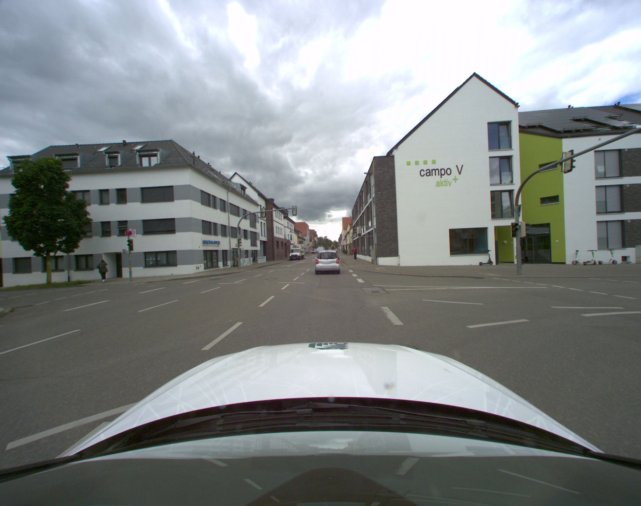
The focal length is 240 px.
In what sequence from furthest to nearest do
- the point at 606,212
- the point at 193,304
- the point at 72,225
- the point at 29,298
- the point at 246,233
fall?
1. the point at 246,233
2. the point at 606,212
3. the point at 72,225
4. the point at 29,298
5. the point at 193,304

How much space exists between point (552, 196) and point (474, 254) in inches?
337

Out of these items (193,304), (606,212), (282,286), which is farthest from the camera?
(606,212)

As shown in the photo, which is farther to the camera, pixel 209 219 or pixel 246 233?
pixel 246 233

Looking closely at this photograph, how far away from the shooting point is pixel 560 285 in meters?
9.18

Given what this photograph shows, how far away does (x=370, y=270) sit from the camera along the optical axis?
1738 cm

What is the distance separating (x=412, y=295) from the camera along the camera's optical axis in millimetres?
7693

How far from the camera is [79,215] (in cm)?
1883

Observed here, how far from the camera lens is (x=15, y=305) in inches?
404

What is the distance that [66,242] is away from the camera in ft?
59.7

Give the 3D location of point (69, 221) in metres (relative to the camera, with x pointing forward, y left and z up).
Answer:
(17.66, 18.82, 2.14)

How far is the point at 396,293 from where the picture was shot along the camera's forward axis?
26.5 feet

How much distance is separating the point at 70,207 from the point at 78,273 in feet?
19.7

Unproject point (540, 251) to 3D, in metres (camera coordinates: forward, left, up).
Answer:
(24.79, -22.30, -0.01)

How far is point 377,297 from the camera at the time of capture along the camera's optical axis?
7565 mm

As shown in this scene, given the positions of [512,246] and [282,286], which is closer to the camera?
[282,286]

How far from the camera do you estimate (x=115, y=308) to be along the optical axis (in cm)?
749

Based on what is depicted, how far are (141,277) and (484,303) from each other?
2418 cm

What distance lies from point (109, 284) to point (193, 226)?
6.97 metres

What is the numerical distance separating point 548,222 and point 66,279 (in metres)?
42.1

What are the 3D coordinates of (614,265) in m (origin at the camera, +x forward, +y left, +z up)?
(17.14, -20.73, -0.98)

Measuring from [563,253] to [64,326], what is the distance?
3003 cm

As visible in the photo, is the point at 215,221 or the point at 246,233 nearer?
the point at 215,221
